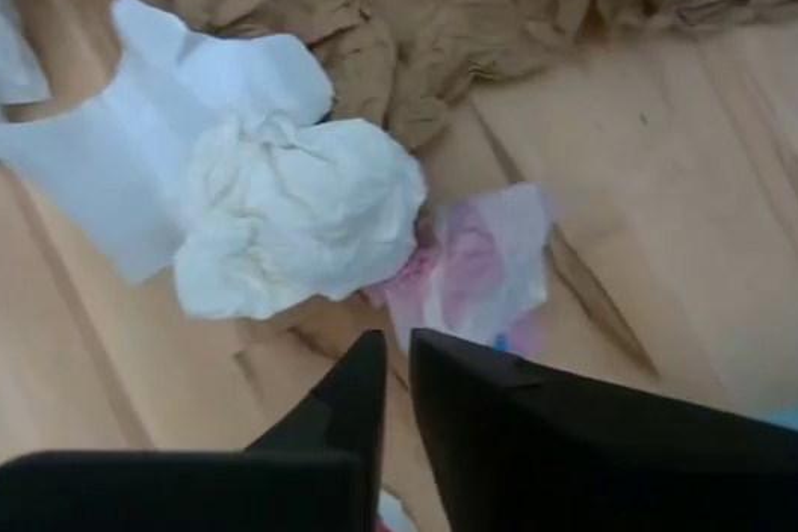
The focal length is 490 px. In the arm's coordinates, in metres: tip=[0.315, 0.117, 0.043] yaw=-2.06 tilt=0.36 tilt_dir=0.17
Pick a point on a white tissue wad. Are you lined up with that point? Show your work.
White tissue wad: at (303, 200)
Spot straight below the gripper: (414, 316)
Offset right in the image ≈ -0.026 m
Offset up in the image ≈ 0.034 m
Image right, in the arm's axes = (cos(yaw), sin(yaw)) = (cos(-2.06), sin(-2.06)) = (-0.470, -0.883)
Image up, in the arm's axes = (-sin(yaw), cos(yaw)) = (0.883, -0.470)
Move = offset right × image right + offset up × image up = -0.026 × (-0.470, -0.883) + 0.034 × (0.883, -0.470) = (0.042, 0.007) m
Target = tip + move = (0.315, 0.117) + (0.042, 0.007) = (0.357, 0.124) m
Length of the move = √(0.042² + 0.007²) = 0.043 m
Lined up (within 0.02 m)? 0.043 ≥ 0.02, so no
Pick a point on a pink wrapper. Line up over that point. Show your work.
Pink wrapper: at (478, 268)
Spot straight below the gripper: (414, 316)
Offset right in the image ≈ 0.018 m
Offset up in the image ≈ 0.015 m
Image right, in the arm's axes = (cos(yaw), sin(yaw)) = (cos(-2.06), sin(-2.06)) = (-0.470, -0.883)
Image up, in the arm's axes = (-sin(yaw), cos(yaw)) = (0.883, -0.470)
Move = offset right × image right + offset up × image up = 0.018 × (-0.470, -0.883) + 0.015 × (0.883, -0.470) = (0.005, -0.023) m
Target = tip + move = (0.315, 0.117) + (0.005, -0.023) = (0.320, 0.094) m
Length of the move = √(0.005² + (-0.023)²) = 0.024 m
Lined up before the move (within 0.02 m)? 0.024 ≥ 0.02, so no
